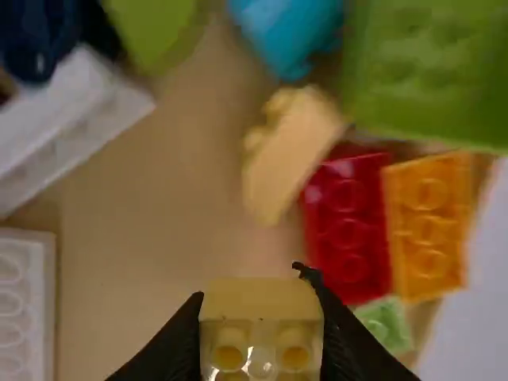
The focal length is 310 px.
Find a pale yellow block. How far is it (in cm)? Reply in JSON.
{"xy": [284, 150], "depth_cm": 10.4}
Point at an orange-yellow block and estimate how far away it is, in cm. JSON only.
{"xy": [427, 194], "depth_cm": 12.3}
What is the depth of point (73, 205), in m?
0.135
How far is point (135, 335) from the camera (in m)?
0.155
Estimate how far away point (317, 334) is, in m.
0.078
